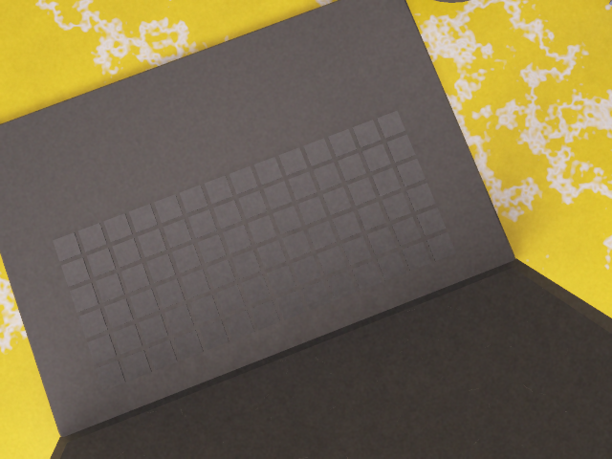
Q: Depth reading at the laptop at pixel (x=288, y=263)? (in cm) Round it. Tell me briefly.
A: About 36 cm.
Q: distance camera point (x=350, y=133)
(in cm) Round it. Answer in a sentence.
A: I'd estimate 37 cm.
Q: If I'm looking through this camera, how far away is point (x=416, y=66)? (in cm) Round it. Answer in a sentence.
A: It's roughly 38 cm from the lens.
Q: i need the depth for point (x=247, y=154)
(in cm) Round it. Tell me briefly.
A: Roughly 37 cm from the viewpoint.
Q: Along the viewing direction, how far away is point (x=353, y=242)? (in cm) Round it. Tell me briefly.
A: Roughly 36 cm.
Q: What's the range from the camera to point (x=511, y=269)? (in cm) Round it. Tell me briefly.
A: About 35 cm from the camera.
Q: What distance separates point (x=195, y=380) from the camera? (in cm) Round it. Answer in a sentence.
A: The depth is 35 cm.
